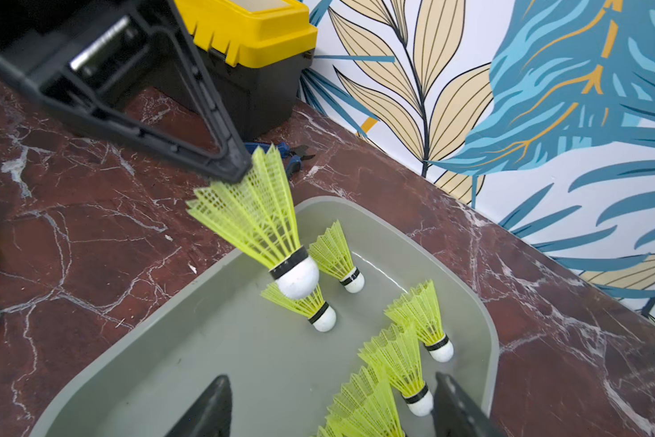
Which way and how far, on each of its three axes, should the hand travel to reach the neon yellow-green shuttlecock @ (363, 412)? Use centimeters. Just the number. Count right and up and forward as positive.
[+2.5, -15.0, +8.9]
How far forward, along the gripper's axis, is the grey tray @ (218, 330) from the tips of the jaws? Use centimeters. Just the number.
15.6
Should the TCP slide left or right to align with the grey tray @ (218, 330)?
left
